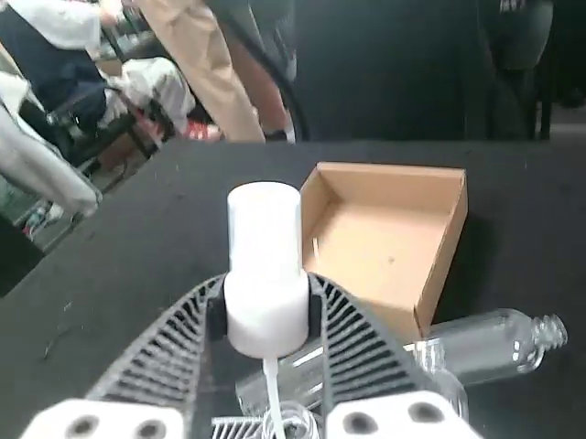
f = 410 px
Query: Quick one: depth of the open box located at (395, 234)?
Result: 39.5 centimeters
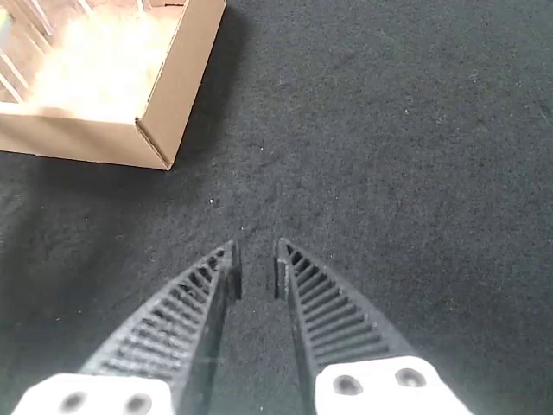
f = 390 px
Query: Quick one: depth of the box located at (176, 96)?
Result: 24.5 centimeters
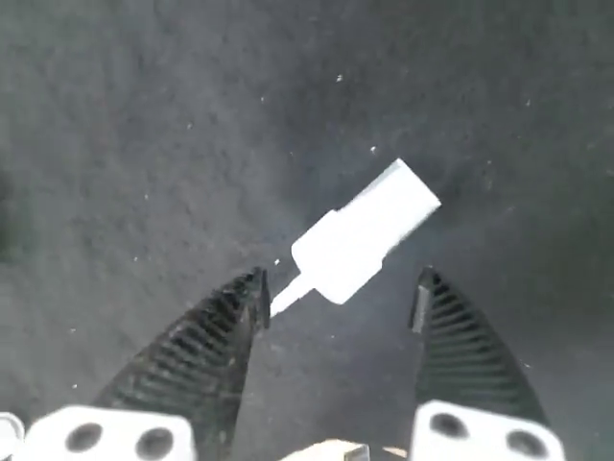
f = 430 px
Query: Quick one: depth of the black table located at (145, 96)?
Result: 12.6 centimeters
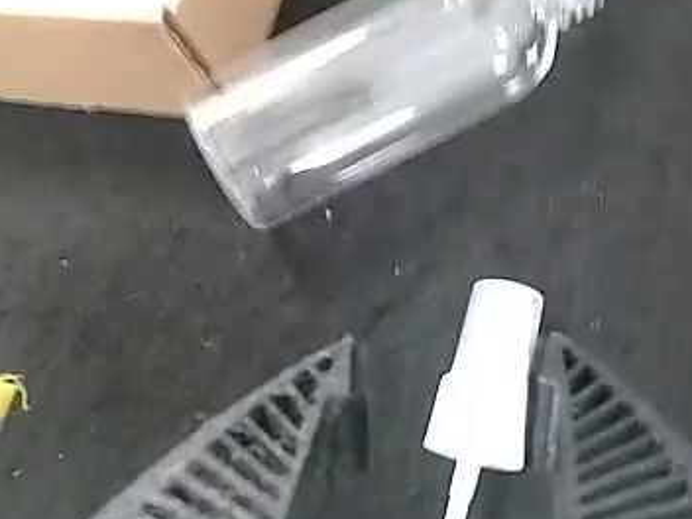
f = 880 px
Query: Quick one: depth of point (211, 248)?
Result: 25.8 centimeters
